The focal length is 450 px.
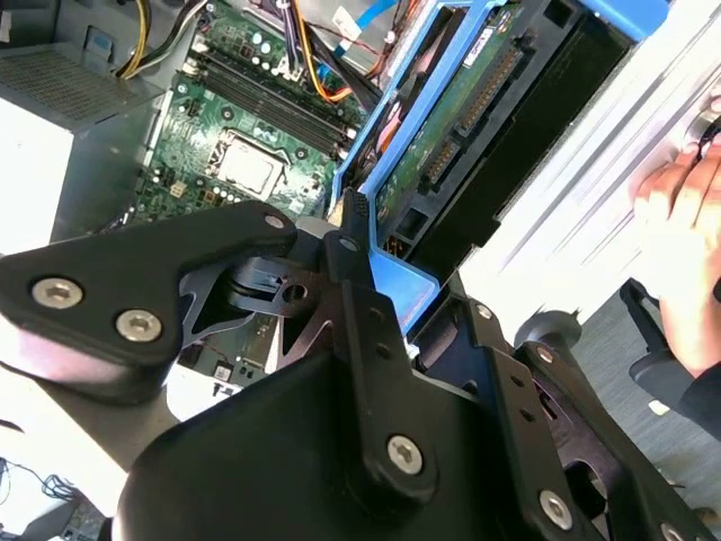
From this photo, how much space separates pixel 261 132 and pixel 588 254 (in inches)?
14.67

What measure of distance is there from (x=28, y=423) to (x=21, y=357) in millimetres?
11

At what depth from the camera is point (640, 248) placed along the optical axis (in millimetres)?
492

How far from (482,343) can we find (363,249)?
0.04 meters

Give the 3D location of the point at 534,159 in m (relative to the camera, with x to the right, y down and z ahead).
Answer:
(0.048, -0.030, 0.122)

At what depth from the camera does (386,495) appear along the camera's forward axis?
61 mm

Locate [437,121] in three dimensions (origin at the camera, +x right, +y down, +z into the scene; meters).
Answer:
(0.024, -0.044, 0.134)

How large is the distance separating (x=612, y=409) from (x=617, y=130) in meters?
1.76

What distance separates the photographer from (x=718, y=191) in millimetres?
392

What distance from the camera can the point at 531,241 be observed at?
1.604 feet

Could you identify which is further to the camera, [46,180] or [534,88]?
[46,180]

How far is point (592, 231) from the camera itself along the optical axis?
48.1 centimetres

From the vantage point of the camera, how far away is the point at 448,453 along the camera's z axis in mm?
78

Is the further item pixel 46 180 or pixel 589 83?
pixel 46 180

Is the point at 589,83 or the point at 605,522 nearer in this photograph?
the point at 605,522

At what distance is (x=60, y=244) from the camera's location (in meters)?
0.07

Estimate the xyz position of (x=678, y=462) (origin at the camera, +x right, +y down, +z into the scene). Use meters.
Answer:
(1.446, 0.885, 1.996)

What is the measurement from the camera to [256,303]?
0.11 meters

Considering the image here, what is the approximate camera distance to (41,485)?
186.3cm

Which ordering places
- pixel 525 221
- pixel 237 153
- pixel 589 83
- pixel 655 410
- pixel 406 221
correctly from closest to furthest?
pixel 589 83 → pixel 406 221 → pixel 237 153 → pixel 525 221 → pixel 655 410

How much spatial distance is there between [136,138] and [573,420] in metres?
0.41

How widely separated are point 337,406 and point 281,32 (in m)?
0.37

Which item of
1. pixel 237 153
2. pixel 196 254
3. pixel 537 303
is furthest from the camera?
pixel 537 303
